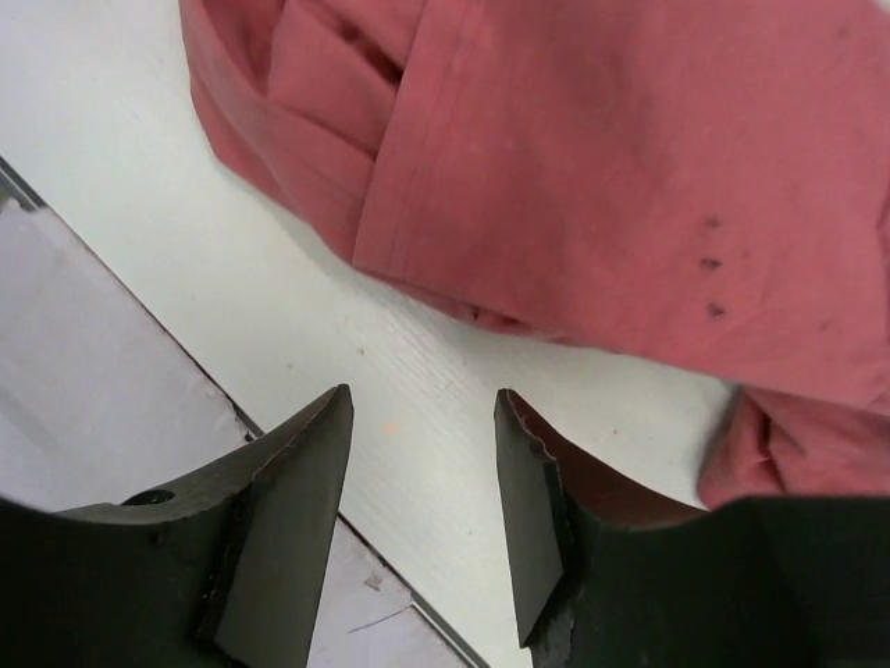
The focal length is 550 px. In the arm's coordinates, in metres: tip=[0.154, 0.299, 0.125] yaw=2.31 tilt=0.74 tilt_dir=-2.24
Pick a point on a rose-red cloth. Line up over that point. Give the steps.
Rose-red cloth: at (634, 177)
Going straight down, the gripper lands at: (466, 342)
Error right in the image ~ 0.061 m
Error up in the image ~ 0.065 m
Image right, in the arm's axes = (cos(yaw), sin(yaw)) = (cos(2.31), sin(2.31)) = (-0.674, 0.739)
Image up, in the arm's axes = (-sin(yaw), cos(yaw)) = (-0.739, -0.674)
Move = error right * image right + error up * image up = 0.061 * (-0.674, 0.739) + 0.065 * (-0.739, -0.674) = (-0.089, 0.001) m
Goal = tip + move = (0.154, 0.299) + (-0.089, 0.001) = (0.065, 0.300) m
Length of the move = sqrt((-0.089)**2 + 0.001**2) = 0.089 m
Lined up before the move (within 0.02 m)? 0.089 >= 0.02, so no
